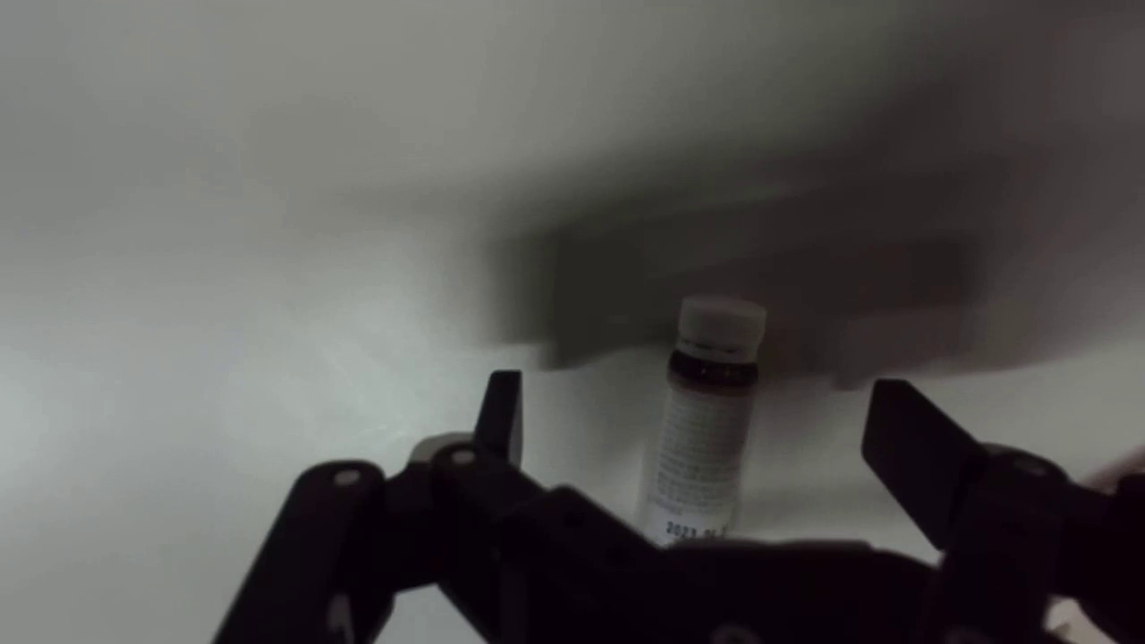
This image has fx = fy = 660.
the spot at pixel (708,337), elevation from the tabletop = 1.5 cm
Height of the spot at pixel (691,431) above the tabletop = 1.7 cm
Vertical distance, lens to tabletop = 18.4 cm
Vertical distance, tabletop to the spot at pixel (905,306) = 0.0 cm
